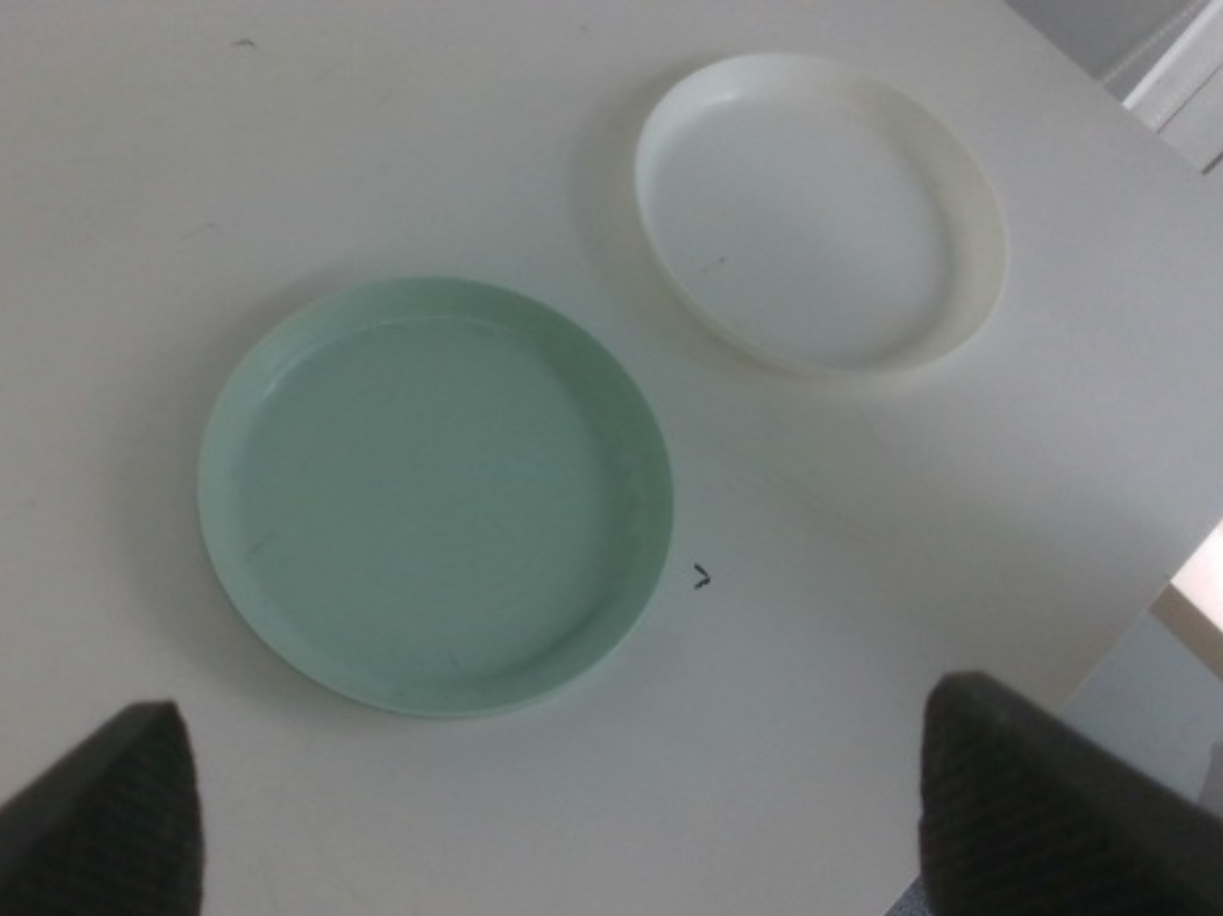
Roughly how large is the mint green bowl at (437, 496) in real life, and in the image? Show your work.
Actual span: about 18.9 cm
Edges: (201, 497), (671, 497)
Span in pixels = 671 - 201 = 470 px
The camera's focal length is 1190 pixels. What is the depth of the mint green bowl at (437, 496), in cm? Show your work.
Depth = focal length * actual span / span in pixels = 1190 * 18.9 / 470 = 47.9 cm
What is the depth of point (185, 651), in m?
0.45
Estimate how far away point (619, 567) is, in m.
0.48
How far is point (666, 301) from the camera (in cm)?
57.0
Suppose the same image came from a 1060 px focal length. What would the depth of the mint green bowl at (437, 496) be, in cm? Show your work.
Depth = focal length * actual span / span in pixels = 1060 * 18.9 / 470 = 42.6 cm
